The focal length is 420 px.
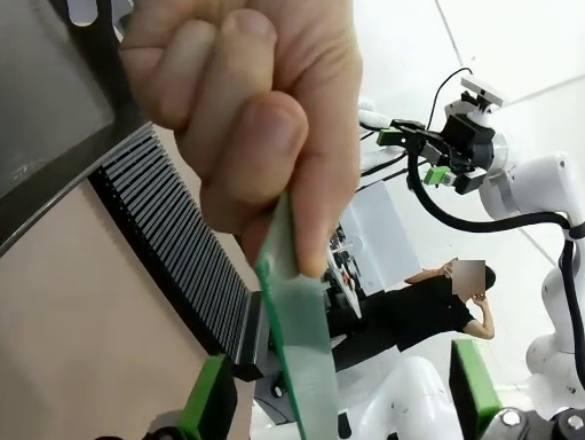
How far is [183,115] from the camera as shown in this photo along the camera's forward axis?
13.3 cm

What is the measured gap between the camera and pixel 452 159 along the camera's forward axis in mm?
536

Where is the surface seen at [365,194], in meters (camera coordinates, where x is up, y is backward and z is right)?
(0.165, -2.605, 0.463)

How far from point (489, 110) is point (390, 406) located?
1.776 ft

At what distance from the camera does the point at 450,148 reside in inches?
21.92

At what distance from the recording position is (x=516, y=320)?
3401mm

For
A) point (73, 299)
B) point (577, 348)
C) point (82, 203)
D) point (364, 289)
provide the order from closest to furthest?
1. point (73, 299)
2. point (82, 203)
3. point (577, 348)
4. point (364, 289)

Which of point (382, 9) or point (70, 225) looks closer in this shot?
point (70, 225)

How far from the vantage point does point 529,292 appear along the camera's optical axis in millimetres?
3587

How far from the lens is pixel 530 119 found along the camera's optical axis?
397.9cm

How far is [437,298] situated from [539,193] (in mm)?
2138

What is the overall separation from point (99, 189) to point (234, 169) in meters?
0.357

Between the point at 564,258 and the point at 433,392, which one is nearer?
the point at 564,258

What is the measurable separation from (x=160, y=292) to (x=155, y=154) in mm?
200

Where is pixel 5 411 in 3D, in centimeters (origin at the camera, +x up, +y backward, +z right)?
(-12.5, -20.9, -19.4)

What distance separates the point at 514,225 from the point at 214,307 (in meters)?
0.472

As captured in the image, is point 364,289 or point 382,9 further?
point 382,9

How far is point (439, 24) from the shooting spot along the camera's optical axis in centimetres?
364.4

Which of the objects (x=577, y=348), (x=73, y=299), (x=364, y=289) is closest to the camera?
(x=73, y=299)

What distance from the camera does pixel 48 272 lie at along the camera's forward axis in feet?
1.022

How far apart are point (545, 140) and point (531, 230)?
1.052m

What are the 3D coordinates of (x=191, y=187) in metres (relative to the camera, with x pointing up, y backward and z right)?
(0.054, -0.669, -0.165)

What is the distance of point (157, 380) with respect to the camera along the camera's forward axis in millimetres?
391
